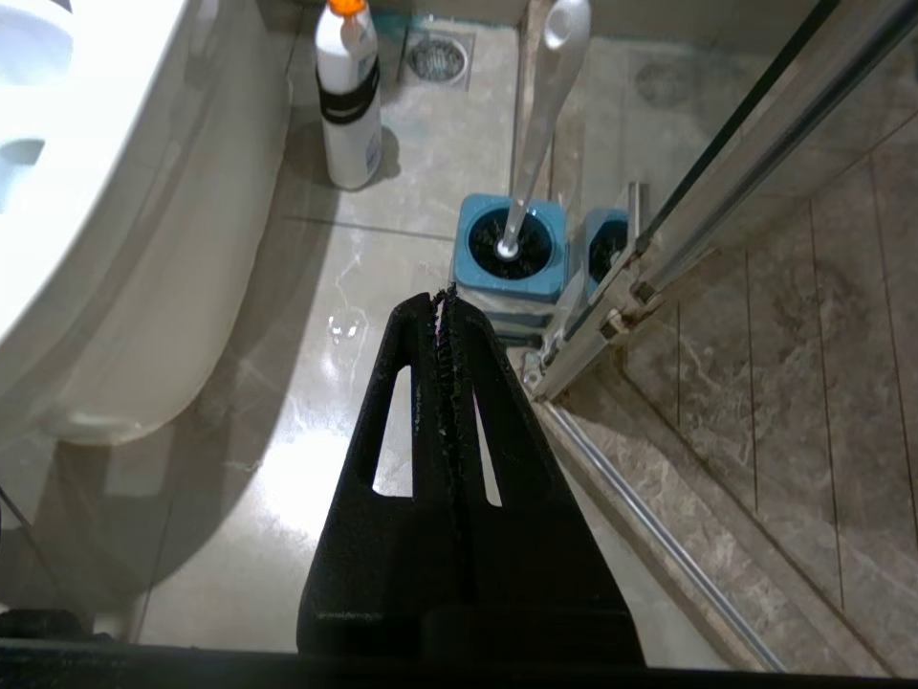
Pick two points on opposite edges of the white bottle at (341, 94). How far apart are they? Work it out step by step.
Actual size ≈ 6.4 cm
Edge pixels: (320, 96), (378, 91)
Apparent size = sqrt((378 - 320)^2 + (96 - 91)^2) = 58 px
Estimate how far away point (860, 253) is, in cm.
73.8
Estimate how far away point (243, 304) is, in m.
0.759
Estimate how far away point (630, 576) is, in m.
0.627
